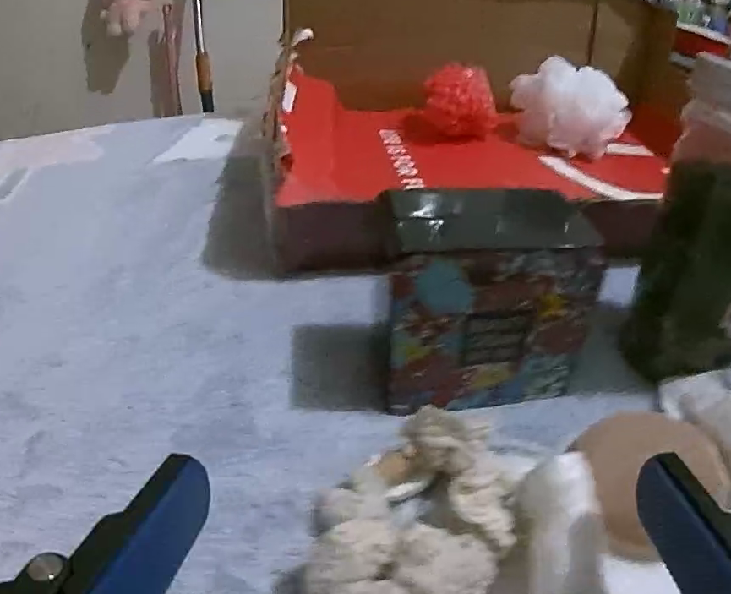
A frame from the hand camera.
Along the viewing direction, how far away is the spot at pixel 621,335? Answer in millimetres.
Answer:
204 mm
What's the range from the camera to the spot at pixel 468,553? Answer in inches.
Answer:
4.5 in
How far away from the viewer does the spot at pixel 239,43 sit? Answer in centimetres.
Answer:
122.5 cm
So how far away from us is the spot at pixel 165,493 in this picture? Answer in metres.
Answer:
0.093 m
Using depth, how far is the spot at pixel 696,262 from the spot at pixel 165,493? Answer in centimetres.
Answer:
17.3 cm
